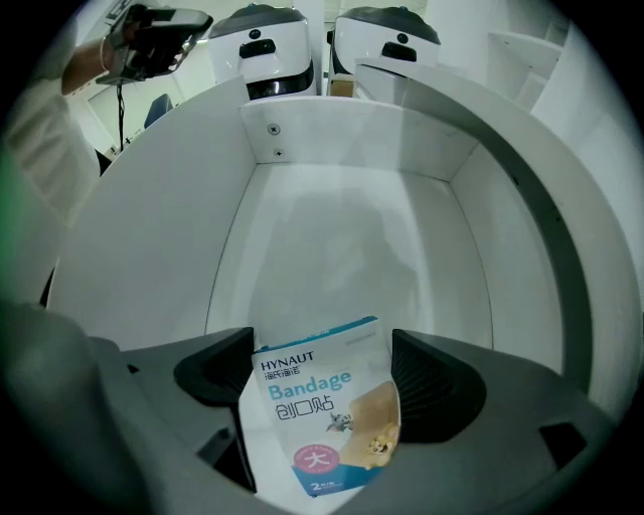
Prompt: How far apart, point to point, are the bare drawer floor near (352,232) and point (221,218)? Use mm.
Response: Approximately 127 mm.

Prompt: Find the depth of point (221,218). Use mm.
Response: It's roughly 129 mm from the lens.

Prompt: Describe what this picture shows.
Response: A gripper with black fingers holds a white and blue box of Hynaut bandages over an empty white bin, with two white machines with dark tops and a person's arm holding a dark device in the background.

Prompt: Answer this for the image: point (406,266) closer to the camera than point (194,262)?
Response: nope

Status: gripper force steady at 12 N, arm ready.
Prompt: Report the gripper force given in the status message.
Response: 12 N

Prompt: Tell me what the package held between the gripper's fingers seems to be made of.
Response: Thin cardboard or paper

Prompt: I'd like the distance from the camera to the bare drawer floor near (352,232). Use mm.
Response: 142 mm.

